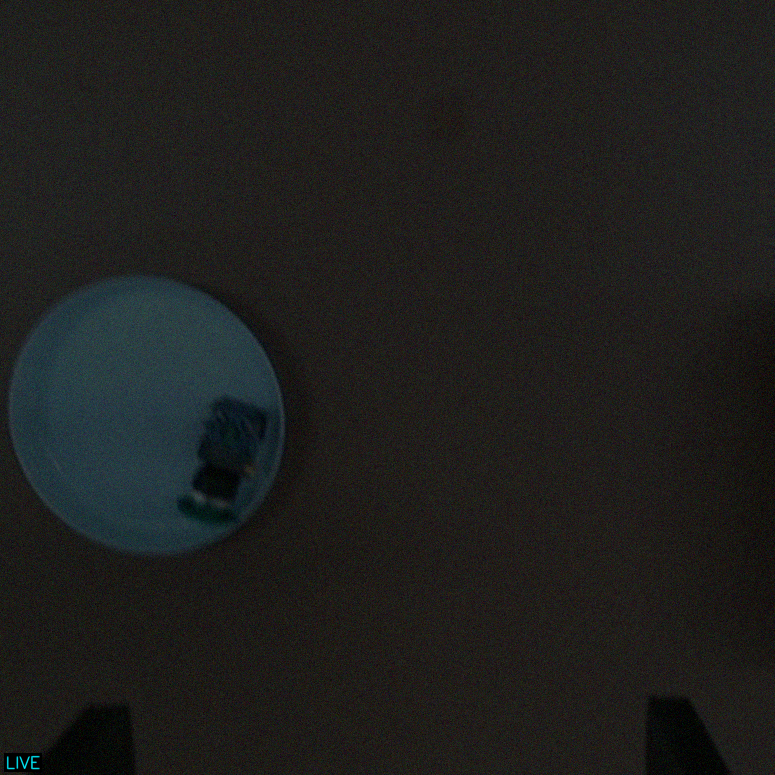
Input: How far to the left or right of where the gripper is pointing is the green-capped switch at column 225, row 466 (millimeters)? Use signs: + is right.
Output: -135
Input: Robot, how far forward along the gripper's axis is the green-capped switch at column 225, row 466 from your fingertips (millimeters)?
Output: 393
